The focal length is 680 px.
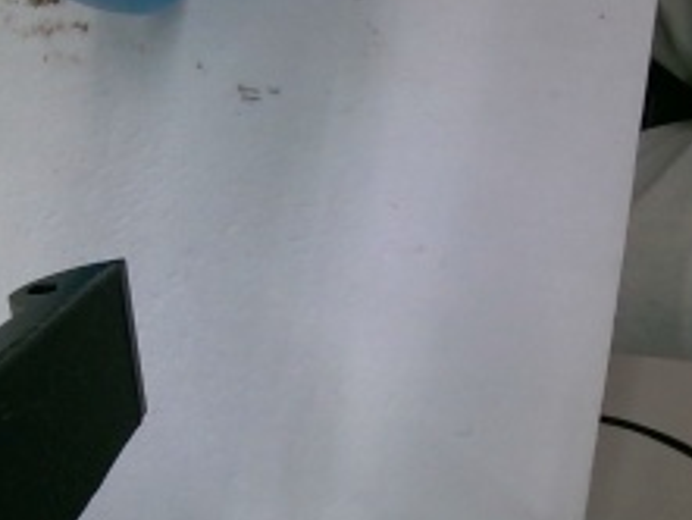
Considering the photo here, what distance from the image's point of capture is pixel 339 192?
273 millimetres

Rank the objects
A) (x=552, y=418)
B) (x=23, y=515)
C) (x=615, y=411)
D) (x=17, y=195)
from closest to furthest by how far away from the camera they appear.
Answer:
(x=23, y=515) → (x=17, y=195) → (x=552, y=418) → (x=615, y=411)

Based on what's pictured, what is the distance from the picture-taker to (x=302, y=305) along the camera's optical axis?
0.28m

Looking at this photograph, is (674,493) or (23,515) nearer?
(23,515)

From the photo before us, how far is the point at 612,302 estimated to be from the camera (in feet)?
0.94

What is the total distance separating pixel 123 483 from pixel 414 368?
0.412 ft

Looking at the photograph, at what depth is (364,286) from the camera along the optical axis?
0.28m

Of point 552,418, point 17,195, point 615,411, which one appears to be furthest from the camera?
point 615,411

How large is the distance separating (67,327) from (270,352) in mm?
199

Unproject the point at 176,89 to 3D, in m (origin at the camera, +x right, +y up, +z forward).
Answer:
(-0.064, 0.065, 0.265)

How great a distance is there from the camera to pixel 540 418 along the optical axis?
0.29 meters

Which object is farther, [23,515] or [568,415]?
[568,415]

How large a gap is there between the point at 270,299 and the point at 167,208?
0.174ft

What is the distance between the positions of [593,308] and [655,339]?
7.17 inches

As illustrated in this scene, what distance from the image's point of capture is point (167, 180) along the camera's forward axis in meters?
0.27

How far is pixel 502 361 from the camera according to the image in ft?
0.94

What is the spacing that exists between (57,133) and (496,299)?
183 millimetres

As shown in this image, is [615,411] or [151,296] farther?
[615,411]

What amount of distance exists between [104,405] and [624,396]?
1.02 metres

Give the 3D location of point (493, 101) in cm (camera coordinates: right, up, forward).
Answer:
(6.0, 6.4, 27.4)

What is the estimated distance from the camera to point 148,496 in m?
0.28

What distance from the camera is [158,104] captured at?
0.868ft

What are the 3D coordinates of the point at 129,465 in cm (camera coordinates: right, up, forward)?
(-8.6, -8.2, 27.7)
